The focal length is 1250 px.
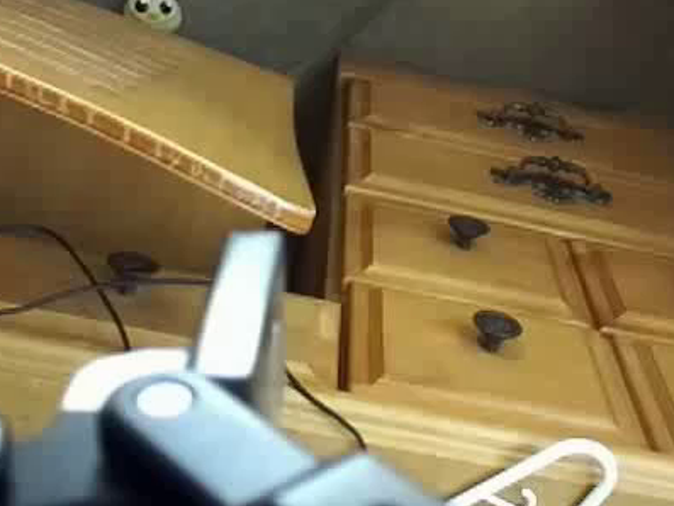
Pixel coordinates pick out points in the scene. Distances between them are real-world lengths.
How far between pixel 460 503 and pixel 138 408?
0.581 meters

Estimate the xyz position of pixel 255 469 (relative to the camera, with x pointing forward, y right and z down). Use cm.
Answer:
(10.5, -0.7, 1.8)

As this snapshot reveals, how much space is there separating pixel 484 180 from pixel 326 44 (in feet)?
1.062

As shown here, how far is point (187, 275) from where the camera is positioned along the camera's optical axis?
750mm

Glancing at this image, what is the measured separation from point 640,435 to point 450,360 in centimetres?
11.7

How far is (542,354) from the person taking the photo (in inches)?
30.94

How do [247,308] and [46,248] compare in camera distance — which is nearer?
[247,308]

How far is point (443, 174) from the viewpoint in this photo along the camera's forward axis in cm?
107.1

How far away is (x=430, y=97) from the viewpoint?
1.269 metres

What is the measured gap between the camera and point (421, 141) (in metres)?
1.138

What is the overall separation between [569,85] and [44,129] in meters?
0.690

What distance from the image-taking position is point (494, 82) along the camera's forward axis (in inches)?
53.80

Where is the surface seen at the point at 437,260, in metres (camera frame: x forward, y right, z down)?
(0.884, 0.072, 0.005)

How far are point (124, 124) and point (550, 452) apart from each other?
296 millimetres

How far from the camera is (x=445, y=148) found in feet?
3.711

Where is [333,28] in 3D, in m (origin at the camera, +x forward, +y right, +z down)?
(1.332, -0.003, -0.244)

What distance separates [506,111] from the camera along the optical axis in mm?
1276

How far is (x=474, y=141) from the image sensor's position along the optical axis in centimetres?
117.1

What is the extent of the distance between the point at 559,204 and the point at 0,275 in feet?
1.729
